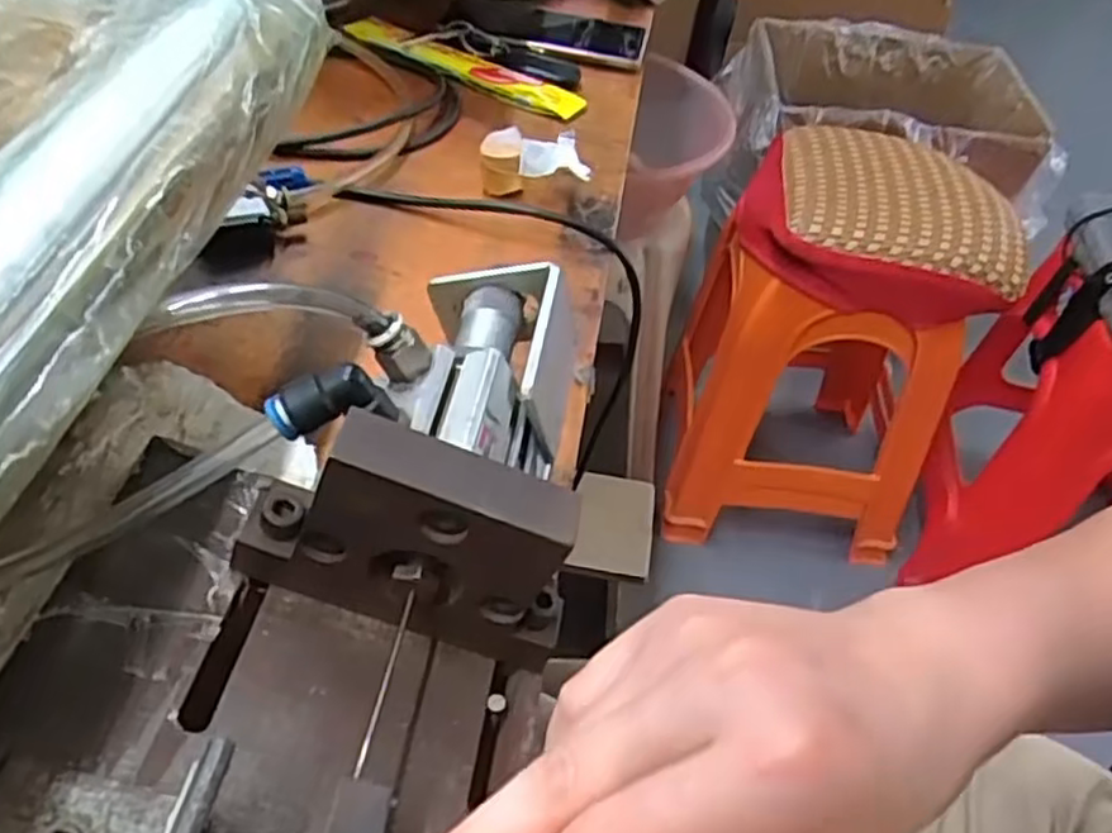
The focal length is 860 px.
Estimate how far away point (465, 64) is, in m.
0.638
